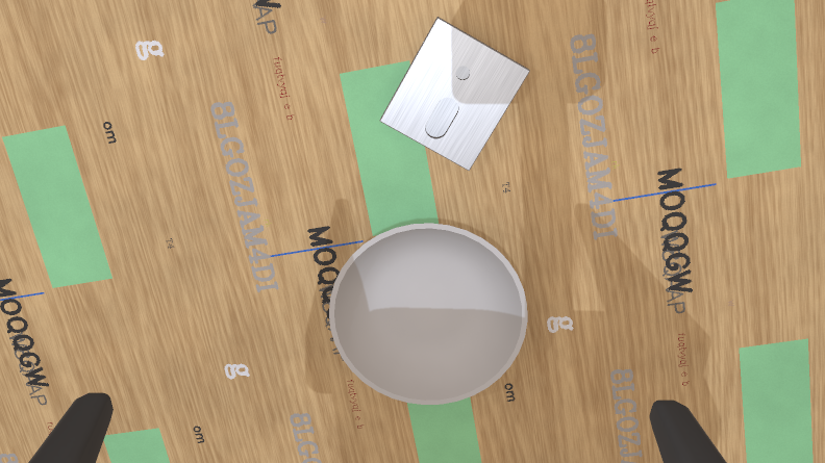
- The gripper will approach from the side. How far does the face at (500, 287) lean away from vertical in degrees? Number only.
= 47
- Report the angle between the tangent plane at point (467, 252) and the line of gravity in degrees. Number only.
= 51
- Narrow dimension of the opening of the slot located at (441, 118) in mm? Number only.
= 12
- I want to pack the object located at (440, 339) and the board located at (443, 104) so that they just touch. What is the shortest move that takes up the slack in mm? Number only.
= 32
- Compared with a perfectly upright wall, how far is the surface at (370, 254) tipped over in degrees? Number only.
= 40
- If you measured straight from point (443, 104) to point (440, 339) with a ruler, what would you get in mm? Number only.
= 139
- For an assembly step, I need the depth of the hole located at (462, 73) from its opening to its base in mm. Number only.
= 4
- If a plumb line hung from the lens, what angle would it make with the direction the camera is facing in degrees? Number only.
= 18
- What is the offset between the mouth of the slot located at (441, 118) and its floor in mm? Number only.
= 5
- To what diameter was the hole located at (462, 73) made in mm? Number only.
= 7
